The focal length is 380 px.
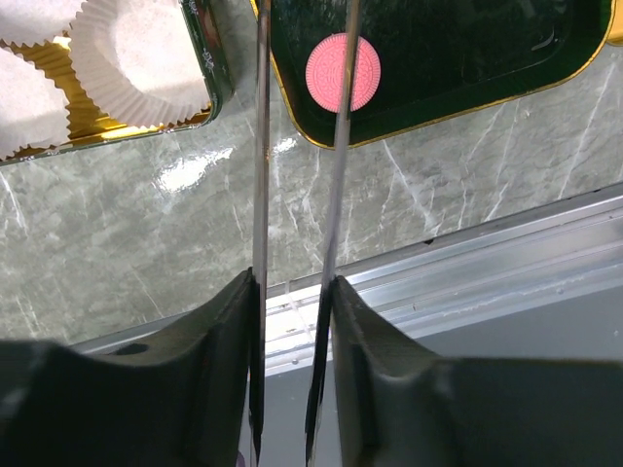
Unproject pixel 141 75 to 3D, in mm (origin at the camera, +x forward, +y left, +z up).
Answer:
(231, 103, 98)

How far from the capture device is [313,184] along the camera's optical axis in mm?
275

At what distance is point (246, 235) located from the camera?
29.8cm

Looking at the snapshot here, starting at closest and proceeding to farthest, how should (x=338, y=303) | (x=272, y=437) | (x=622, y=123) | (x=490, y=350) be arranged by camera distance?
(x=338, y=303) < (x=622, y=123) < (x=490, y=350) < (x=272, y=437)

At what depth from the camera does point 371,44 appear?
0.737 feet

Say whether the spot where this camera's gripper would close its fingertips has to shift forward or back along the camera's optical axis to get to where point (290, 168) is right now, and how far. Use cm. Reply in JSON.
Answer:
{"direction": "forward", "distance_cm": 12.0}

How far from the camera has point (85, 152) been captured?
0.26 m

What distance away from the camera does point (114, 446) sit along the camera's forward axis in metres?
0.05

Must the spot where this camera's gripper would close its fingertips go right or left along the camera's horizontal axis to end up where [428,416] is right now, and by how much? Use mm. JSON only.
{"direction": "right", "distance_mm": 18}

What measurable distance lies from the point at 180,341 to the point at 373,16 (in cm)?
21.2

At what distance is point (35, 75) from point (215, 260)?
0.17 m

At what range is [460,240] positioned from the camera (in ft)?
0.98

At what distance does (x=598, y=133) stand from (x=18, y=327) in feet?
1.64

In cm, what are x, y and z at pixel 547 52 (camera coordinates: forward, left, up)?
(22.7, -14.3, 11.1)

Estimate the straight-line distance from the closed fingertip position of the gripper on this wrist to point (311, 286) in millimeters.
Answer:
175

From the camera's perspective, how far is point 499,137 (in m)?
0.26

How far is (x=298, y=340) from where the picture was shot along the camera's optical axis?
13.86 inches

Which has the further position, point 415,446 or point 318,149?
point 318,149

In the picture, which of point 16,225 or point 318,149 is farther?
point 16,225

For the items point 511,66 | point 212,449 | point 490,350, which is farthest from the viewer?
point 490,350

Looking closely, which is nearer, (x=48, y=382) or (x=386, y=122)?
(x=48, y=382)

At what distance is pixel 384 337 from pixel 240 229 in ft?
0.73

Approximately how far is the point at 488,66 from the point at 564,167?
3.85 inches

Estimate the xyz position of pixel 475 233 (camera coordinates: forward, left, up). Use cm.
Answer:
(29.6, -12.9, 0.1)

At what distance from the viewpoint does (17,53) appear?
8.01 inches

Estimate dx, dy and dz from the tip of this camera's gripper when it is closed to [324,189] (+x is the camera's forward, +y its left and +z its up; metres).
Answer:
(0.128, -0.016, 0.052)

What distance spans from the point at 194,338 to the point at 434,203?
0.24 m
